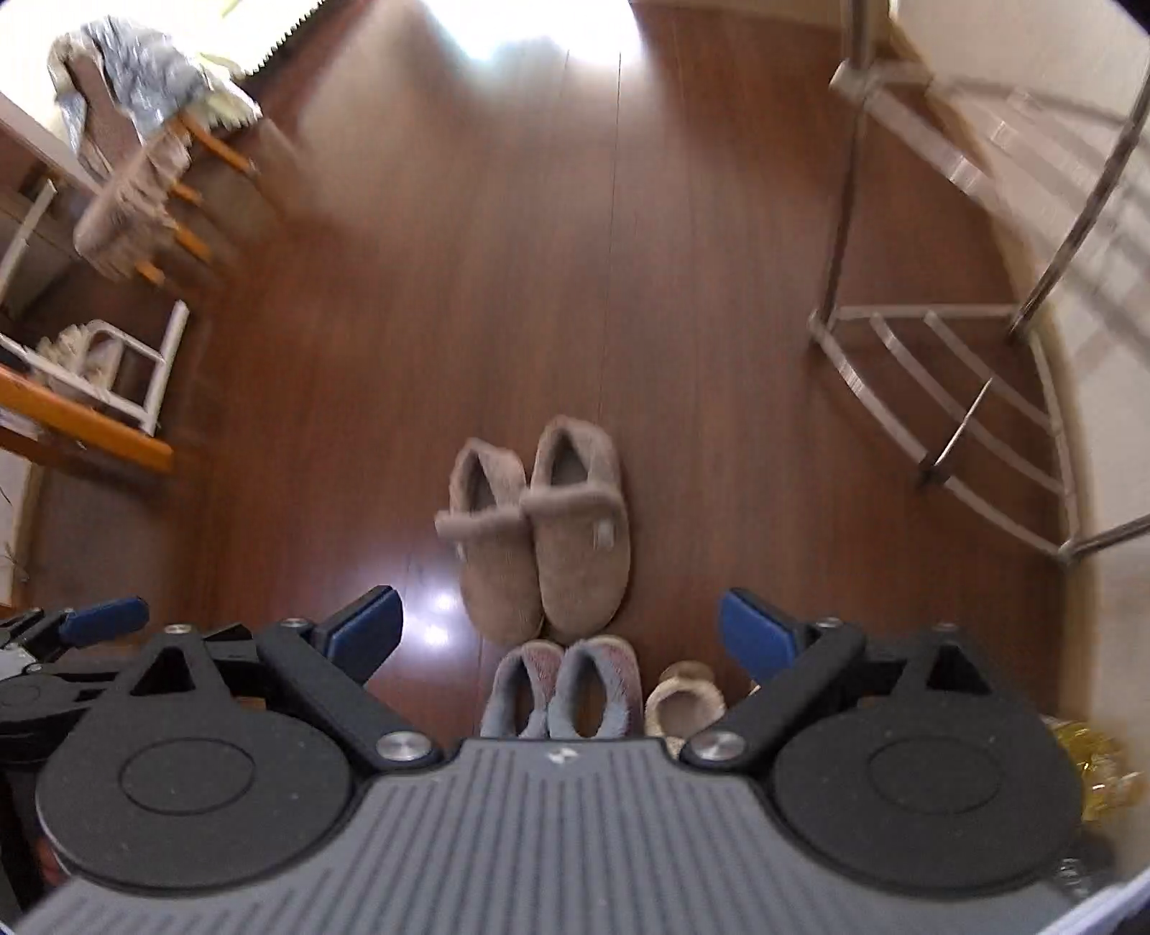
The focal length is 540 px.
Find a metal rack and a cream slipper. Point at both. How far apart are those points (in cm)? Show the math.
Metal rack: pixel (868, 83), depth ≈ 30.9 cm
Cream slipper: pixel (573, 504), depth ≈ 65.6 cm
Difference across the image ≈ 43.7 cm
Depth difference = 65.6 - 30.9 = 34.7 cm
Straight-line distance = √(difference across the image² + depth difference²) = √(43.7² + 34.7²) = 55.8 cm
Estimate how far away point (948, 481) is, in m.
0.585
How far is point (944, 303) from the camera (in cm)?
64.9
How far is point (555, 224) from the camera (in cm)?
91.0
